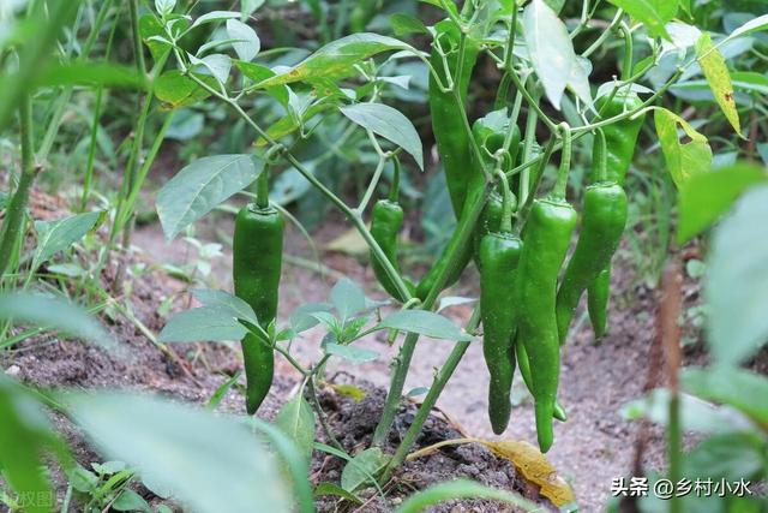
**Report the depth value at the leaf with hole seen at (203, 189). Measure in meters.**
0.837 meters

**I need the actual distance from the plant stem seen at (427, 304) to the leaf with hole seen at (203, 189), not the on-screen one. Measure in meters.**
0.152 meters

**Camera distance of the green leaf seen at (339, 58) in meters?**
0.859 meters

